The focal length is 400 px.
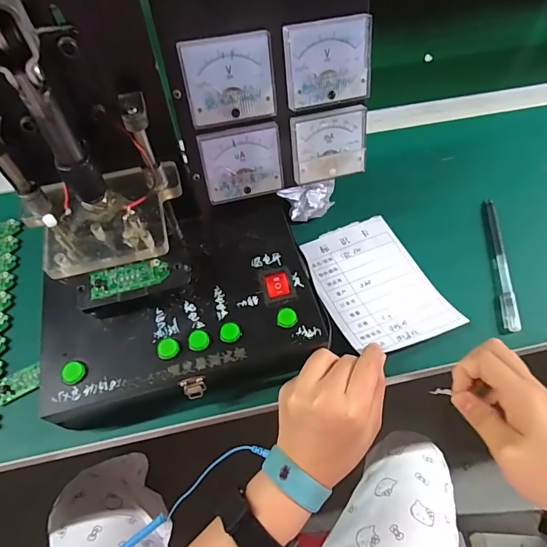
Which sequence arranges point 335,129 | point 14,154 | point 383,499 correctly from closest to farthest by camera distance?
point 14,154, point 335,129, point 383,499

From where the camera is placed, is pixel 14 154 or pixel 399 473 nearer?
pixel 14 154

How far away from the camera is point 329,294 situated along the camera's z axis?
0.39 m

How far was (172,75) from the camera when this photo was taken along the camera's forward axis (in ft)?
0.95

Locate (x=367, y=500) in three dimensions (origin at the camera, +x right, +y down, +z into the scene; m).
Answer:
(0.123, 0.296, 0.524)

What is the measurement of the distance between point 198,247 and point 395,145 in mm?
288

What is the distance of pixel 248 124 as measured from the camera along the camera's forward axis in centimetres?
31.9

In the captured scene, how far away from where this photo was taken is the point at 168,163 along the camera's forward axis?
0.31 metres

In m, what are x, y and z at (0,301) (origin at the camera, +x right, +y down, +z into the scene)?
(-0.261, 0.027, 0.385)

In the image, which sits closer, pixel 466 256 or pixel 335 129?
pixel 335 129

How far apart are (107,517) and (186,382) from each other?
348 millimetres

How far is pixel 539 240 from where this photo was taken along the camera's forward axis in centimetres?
41.3

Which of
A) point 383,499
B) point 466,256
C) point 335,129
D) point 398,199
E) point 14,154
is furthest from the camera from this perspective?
point 383,499

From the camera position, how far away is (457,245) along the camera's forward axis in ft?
1.38

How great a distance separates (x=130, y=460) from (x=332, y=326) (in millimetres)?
622

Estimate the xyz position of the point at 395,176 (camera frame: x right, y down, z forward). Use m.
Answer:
(0.142, -0.113, 0.468)

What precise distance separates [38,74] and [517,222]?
0.44m

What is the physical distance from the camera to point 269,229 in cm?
36.6

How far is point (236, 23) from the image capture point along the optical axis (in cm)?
28.5

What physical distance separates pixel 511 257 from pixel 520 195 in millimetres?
88

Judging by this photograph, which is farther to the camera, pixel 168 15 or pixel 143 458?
pixel 143 458

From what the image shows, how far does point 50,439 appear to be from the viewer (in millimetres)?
334

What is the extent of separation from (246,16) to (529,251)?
344 millimetres
